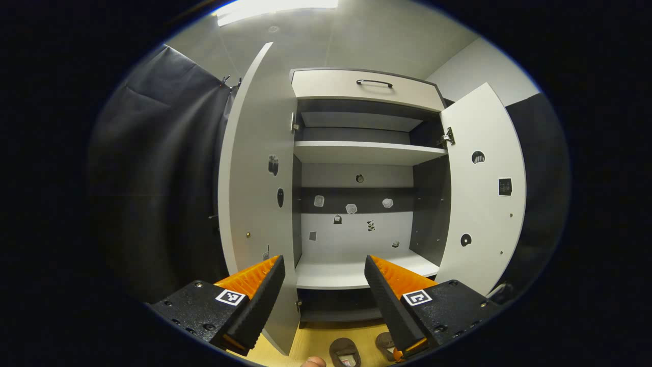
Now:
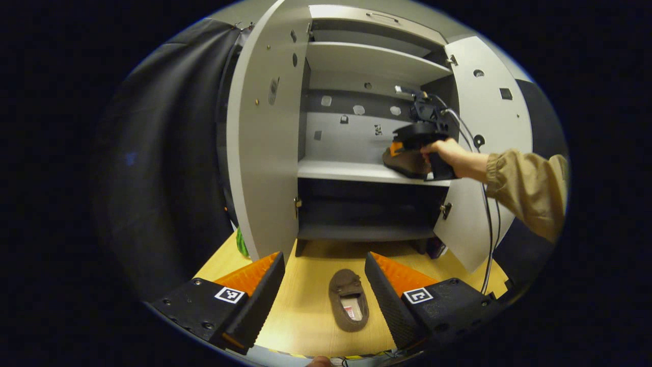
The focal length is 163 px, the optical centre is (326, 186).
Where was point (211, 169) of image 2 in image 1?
[211, 257]
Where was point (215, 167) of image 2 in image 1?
[214, 255]
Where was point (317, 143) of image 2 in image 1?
[312, 243]
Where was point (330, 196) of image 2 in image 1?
hidden
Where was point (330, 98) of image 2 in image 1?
[323, 197]
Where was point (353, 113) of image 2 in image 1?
[346, 212]
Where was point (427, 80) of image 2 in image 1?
[420, 161]
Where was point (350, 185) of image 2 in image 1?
hidden
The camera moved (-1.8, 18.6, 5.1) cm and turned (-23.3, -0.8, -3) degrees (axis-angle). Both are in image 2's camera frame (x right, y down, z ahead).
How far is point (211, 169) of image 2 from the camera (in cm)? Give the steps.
Same point in image 1: (211, 257)
Lens distortion: too large to triangulate
Depth by eye ~ 60.8 cm
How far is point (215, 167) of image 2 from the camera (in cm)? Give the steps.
Same point in image 1: (214, 255)
Lens distortion: too large to triangulate
Depth by eye ~ 63.2 cm
